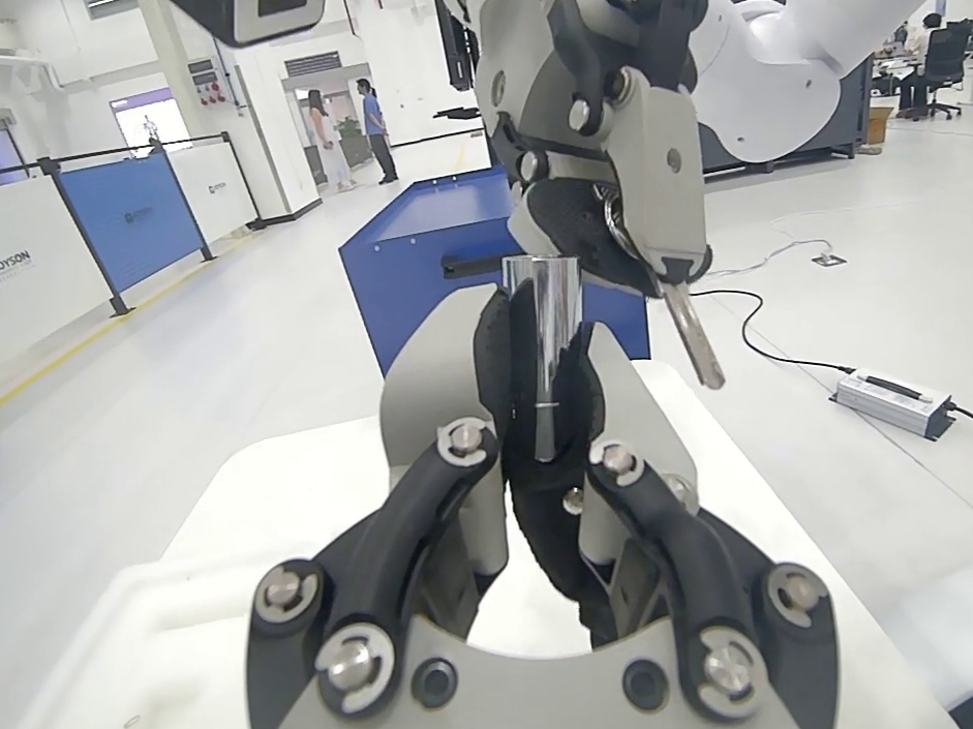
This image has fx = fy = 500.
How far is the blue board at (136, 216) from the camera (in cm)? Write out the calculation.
Physical size ≈ 90.6 cm
Endpoints: (111, 163), (161, 269)
Apparent size = √((161 - 111)² + (269 - 163)²) = 117 px
Depth = focal length · physical size / apparent size = 500 · 90.6 / 117 = 387.2 cm
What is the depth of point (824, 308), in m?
2.011
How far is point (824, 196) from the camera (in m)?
3.360
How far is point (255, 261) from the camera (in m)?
4.445
